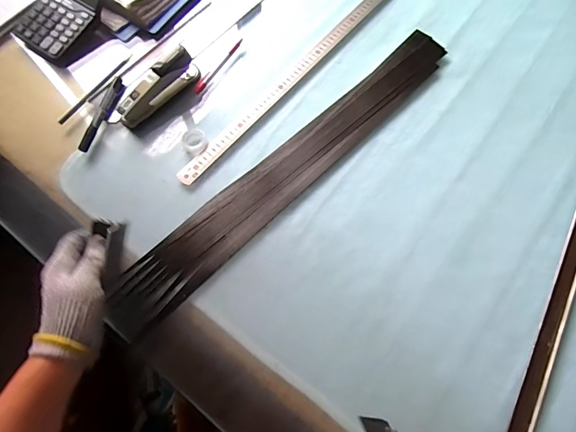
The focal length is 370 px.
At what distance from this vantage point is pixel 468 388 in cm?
45.7

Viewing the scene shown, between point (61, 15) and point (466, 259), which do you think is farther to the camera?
point (61, 15)

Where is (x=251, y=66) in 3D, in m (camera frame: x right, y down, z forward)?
(-0.060, -0.246, 0.605)

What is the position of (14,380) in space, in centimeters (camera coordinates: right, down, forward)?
(-24.1, 14.5, 32.2)

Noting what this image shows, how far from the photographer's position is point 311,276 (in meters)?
0.51

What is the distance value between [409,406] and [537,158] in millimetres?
429

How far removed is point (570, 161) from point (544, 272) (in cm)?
19.7

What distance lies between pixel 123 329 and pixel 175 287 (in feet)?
0.27

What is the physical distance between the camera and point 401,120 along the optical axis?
0.60 m

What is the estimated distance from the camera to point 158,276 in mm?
500

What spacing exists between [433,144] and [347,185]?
15.9 centimetres

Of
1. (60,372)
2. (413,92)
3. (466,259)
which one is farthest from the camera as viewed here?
(413,92)

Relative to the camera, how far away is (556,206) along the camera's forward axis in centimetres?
55.6

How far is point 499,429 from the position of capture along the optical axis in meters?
0.44

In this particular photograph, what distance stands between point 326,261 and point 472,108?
363mm

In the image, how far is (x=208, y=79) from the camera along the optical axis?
60.0cm

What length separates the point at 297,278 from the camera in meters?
0.51

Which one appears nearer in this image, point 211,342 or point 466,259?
point 211,342

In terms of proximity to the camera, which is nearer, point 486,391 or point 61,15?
point 486,391

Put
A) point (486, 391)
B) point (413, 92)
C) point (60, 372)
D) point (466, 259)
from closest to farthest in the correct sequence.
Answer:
point (60, 372), point (486, 391), point (466, 259), point (413, 92)

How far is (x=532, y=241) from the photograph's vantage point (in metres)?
0.54

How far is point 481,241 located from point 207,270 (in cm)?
39.5

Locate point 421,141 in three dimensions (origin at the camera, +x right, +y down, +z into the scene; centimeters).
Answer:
(21.4, -12.0, 58.8)
